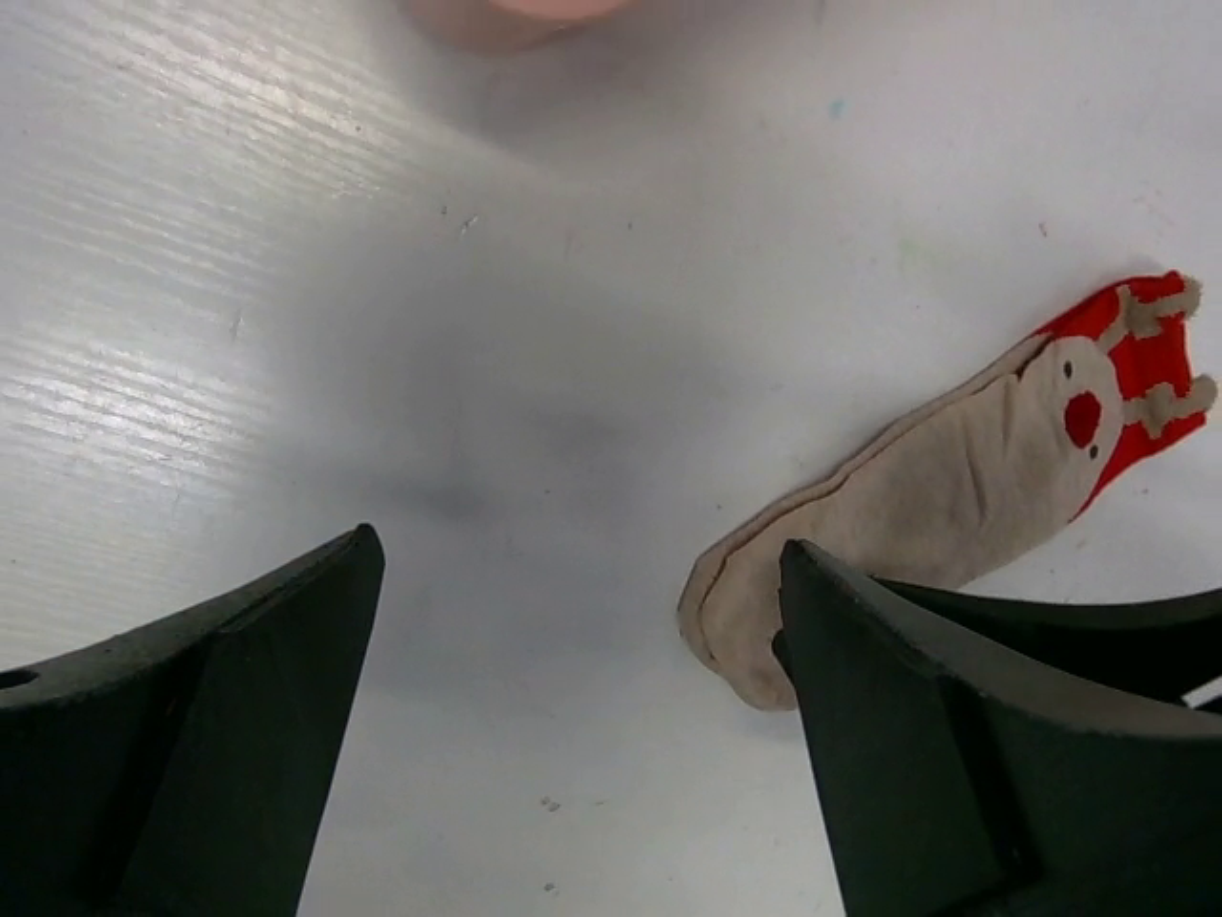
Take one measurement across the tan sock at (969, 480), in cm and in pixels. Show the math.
True size ≈ 24.3 cm
Opposite edges: (699, 660), (1186, 337)
Size in the image = √((1186 − 699)² + (660 − 337)²) = 584 px
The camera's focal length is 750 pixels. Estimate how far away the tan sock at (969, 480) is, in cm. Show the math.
Depth = focal length × true size / size in the image = 750 × 24.3 / 584 = 31.2 cm
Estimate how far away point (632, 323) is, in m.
0.243
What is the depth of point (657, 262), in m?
0.240
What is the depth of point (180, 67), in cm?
18.6
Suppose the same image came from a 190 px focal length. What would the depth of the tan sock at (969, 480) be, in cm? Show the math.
Depth = focal length × true size / size in the image = 190 × 24.3 / 584 = 7.9 cm
